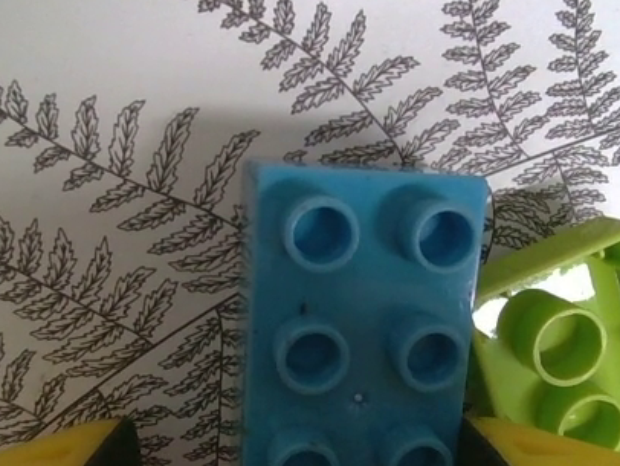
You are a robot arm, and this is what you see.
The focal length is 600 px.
**Estimate how far from the lens the spot at column 578, row 150 is. (Unit: millimeters) Leave out the unit.**
104

**Less than 51 mm between the lens and the blue lego at column 356, row 428? Answer yes or no.**
no

**How much distance separates the camera from the spot at column 228, row 281? (Unit: millimeters) Leave out the unit.**
96

